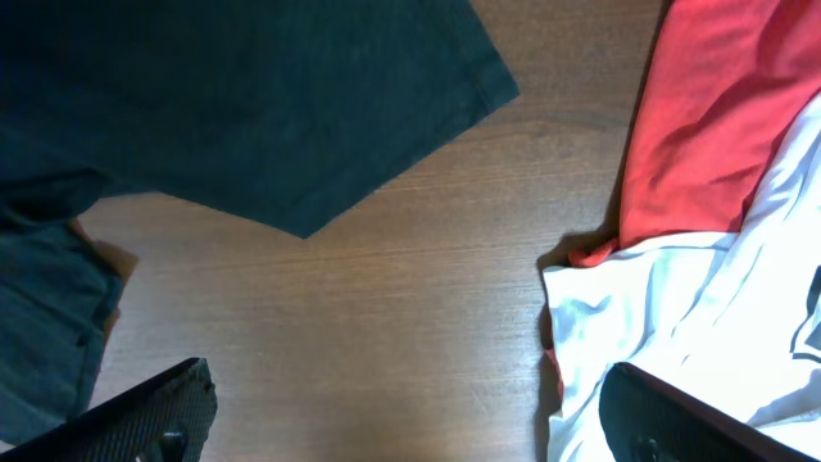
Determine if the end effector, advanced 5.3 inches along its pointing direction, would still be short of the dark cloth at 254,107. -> yes
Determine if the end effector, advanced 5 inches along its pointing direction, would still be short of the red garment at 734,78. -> yes
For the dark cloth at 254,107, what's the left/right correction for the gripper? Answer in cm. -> 10.3 to the left
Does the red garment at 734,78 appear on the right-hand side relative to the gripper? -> yes
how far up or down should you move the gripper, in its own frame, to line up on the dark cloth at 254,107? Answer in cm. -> 3.1 up
